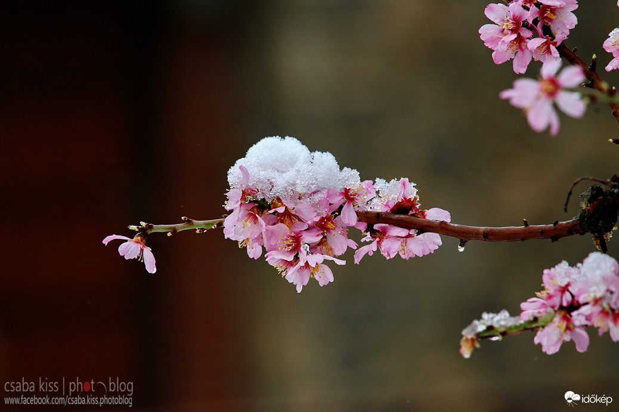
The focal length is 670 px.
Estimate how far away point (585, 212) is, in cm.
33.3
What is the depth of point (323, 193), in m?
0.33
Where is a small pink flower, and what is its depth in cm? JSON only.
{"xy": [548, 95], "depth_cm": 24.0}
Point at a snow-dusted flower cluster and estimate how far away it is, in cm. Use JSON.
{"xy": [314, 211], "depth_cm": 32.8}
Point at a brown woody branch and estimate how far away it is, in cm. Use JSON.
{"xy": [477, 230], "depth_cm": 33.7}
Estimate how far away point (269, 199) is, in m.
0.33
